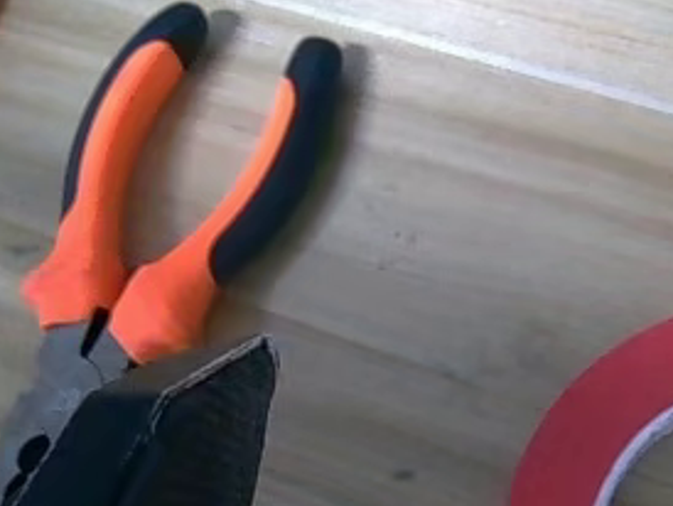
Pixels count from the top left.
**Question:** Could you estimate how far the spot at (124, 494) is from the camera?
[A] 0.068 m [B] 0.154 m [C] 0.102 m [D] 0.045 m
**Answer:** [A] 0.068 m

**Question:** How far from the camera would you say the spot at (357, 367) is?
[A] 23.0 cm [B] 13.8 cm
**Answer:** [A] 23.0 cm

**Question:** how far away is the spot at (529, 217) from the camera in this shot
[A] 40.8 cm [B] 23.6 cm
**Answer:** [B] 23.6 cm

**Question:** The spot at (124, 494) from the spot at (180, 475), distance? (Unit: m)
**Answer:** 0.009 m

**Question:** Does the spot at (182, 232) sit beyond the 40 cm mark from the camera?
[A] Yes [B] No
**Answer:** [B] No

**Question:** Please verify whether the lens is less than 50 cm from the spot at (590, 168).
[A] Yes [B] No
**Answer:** [A] Yes

